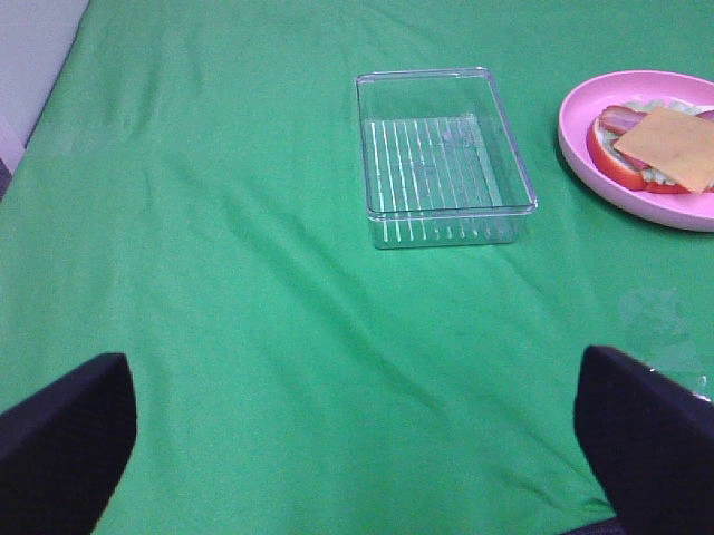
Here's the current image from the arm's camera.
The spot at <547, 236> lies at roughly 469 mm from the camera.
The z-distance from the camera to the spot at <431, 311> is 422 mm.
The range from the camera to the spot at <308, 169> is 523 mm.
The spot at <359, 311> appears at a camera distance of 422 mm.
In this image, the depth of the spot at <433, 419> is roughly 368 mm.
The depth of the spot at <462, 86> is 552 mm.
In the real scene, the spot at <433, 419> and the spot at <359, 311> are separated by 97 mm, point to point.
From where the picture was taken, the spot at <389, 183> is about 510 mm away.
